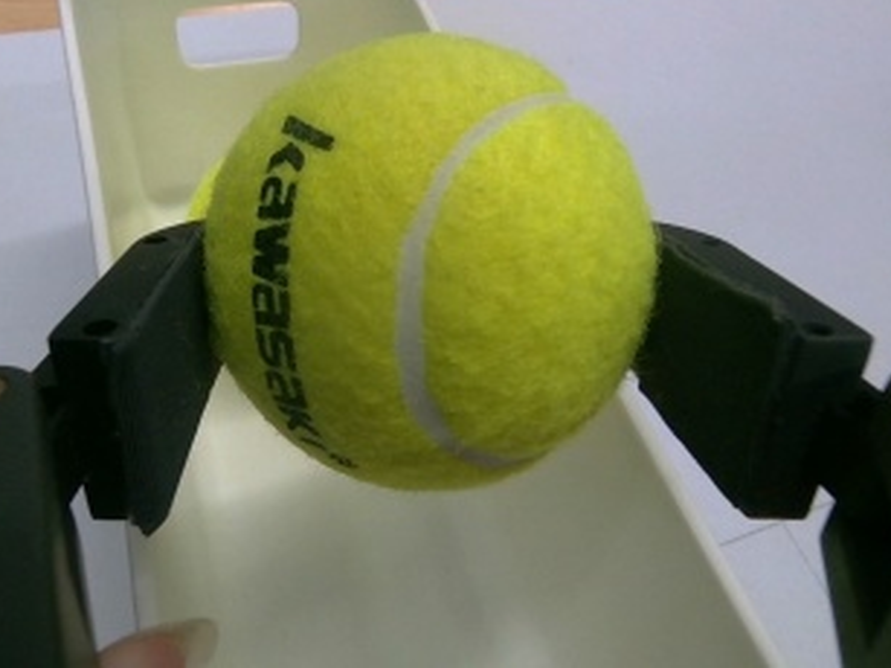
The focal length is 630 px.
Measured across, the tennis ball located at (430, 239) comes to 2.1 inches.
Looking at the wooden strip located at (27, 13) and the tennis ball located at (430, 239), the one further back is the wooden strip.
